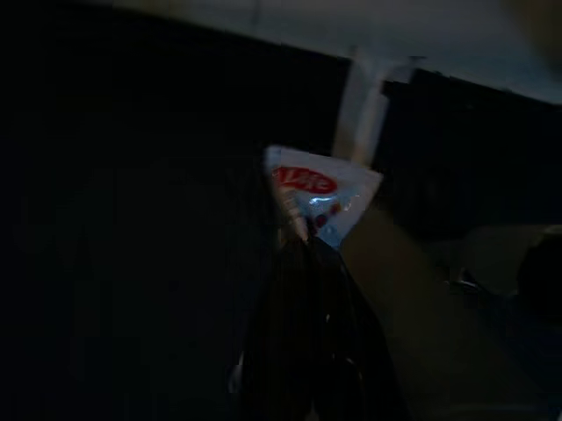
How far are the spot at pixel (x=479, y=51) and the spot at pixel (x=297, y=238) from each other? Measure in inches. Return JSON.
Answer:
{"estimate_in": 23.8}
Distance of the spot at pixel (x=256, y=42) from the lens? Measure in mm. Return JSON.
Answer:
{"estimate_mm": 512}
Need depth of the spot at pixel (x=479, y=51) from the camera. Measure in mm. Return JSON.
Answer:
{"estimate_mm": 555}
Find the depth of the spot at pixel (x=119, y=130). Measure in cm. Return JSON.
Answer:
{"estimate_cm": 50.5}
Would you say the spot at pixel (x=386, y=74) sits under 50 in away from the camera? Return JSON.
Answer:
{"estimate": true}
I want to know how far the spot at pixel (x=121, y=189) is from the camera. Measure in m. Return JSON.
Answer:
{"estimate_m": 0.519}
